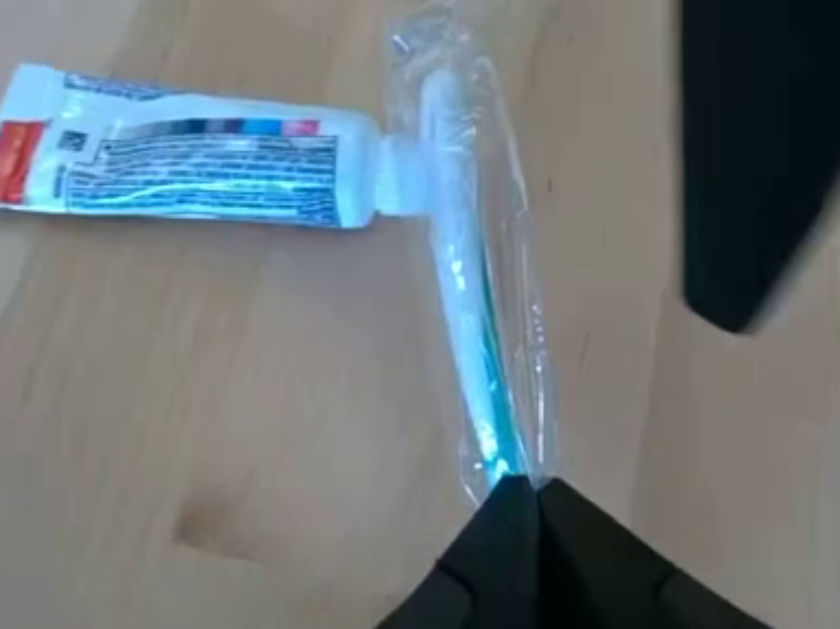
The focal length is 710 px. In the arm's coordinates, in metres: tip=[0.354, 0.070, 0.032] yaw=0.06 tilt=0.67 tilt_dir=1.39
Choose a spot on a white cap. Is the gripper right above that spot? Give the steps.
White cap: at (402, 177)
Going straight down, the gripper lands at: (479, 536)
Error right in the picture ≈ -0.019 m
Error up in the picture ≈ 0.081 m
Picture right, in the arm's axes = (cos(yaw), sin(yaw)) = (cos(0.06), sin(0.06)) = (0.998, 0.060)
Picture up, in the arm's axes = (-sin(yaw), cos(yaw)) = (-0.060, 0.998)
Move = error right × picture right + error up × picture up = -0.019 × (0.998, 0.060) + 0.081 × (-0.060, 0.998) = (-0.024, 0.080) m
Goal = tip + move = (0.354, 0.070) + (-0.024, 0.080) = (0.330, 0.150) m
Distance to move = √((-0.024)² + 0.080²) = 0.084 m
Lined up (within 0.02 m)? 0.084 ≥ 0.02, so no
